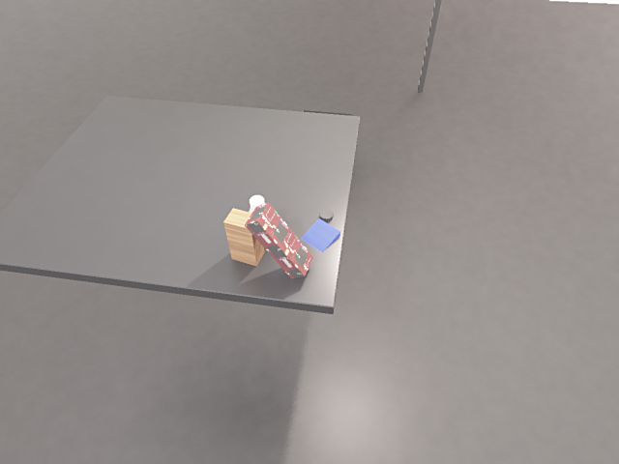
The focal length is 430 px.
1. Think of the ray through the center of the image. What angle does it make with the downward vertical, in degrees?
42
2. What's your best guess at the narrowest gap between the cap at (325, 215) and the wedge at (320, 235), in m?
0.010
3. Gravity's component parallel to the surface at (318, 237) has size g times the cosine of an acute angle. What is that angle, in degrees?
78
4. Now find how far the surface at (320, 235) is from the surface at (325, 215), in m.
0.064
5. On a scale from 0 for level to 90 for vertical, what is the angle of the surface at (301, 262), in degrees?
55
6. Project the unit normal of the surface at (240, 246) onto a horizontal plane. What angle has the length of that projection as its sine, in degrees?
90
